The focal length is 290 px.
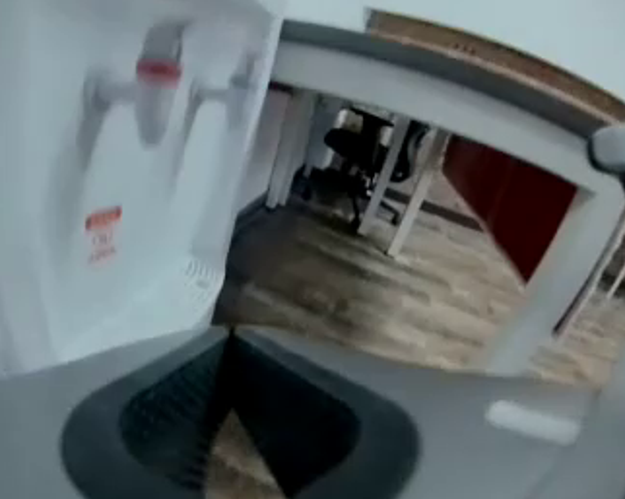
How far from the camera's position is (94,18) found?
88 millimetres

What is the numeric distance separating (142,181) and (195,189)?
0.094 metres

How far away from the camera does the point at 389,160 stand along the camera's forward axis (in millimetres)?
1460

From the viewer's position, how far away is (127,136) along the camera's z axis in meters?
0.163

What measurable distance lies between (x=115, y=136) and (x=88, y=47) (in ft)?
0.213

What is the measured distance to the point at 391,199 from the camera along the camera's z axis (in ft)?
7.154

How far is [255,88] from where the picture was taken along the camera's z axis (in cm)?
27.7

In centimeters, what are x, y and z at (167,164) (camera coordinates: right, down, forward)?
(-12.4, -7.3, 22.6)

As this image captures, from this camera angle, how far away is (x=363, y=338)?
996 millimetres

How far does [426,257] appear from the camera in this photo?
5.466ft

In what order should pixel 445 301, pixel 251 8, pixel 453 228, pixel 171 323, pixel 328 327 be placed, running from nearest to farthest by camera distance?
1. pixel 251 8
2. pixel 171 323
3. pixel 328 327
4. pixel 445 301
5. pixel 453 228

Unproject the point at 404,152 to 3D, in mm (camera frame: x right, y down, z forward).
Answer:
(531, -517, 1616)

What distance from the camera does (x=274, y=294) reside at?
1.031m

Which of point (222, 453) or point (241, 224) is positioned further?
point (241, 224)

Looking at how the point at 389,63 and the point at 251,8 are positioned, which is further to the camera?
the point at 389,63

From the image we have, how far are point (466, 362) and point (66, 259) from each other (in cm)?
121.0

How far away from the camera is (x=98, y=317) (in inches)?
8.57

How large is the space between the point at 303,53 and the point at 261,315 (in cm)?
77.6

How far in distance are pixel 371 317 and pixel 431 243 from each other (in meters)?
0.964

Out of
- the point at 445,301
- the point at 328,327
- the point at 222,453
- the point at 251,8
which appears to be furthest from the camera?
the point at 445,301

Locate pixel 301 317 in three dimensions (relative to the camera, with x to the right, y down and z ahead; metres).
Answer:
(-0.030, 0.221, 0.983)

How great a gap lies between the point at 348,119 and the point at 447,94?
2.008 m

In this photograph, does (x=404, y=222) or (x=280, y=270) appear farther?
(x=404, y=222)
